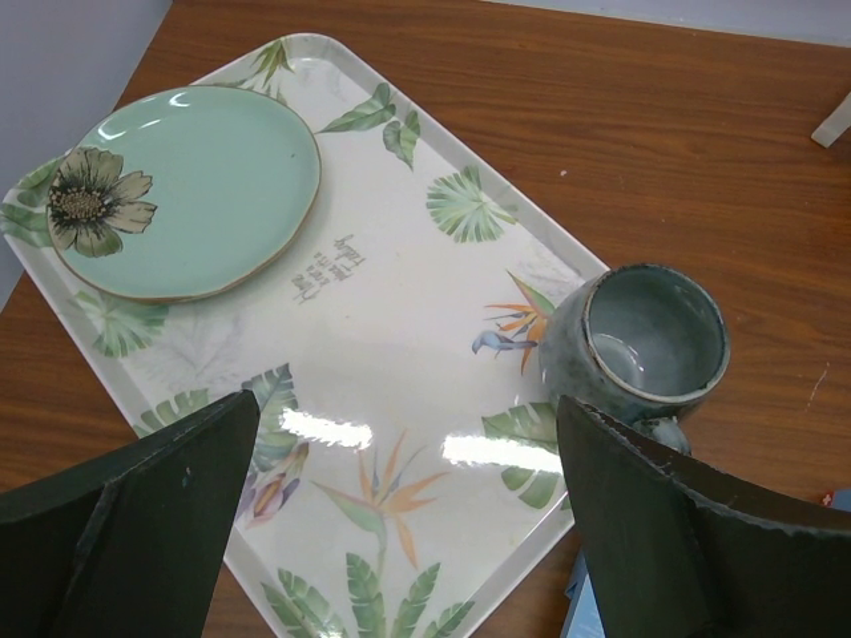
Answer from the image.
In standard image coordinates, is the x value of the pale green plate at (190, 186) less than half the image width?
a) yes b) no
a
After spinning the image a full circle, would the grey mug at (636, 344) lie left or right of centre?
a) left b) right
b
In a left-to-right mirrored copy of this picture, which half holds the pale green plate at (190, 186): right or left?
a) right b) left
a
